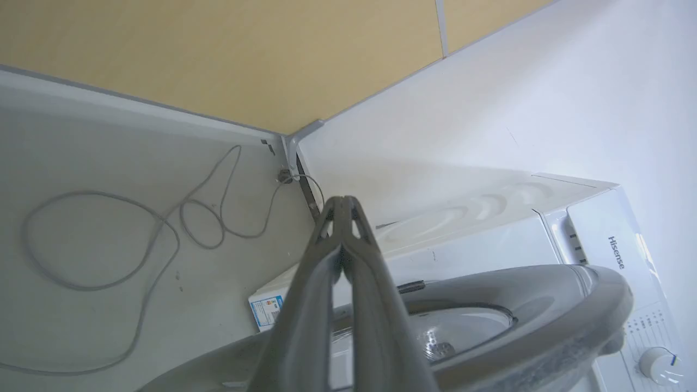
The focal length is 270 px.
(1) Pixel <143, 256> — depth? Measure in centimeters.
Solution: Its depth is about 60 centimeters.
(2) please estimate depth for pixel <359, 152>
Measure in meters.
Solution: 1.22 meters.
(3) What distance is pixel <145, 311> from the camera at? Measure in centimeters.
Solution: Estimated at 56 centimeters.
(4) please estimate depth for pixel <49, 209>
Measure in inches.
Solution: The depth is 19 inches.
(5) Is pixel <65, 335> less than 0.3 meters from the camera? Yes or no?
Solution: No.
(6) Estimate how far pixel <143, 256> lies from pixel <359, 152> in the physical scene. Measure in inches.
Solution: 34 inches
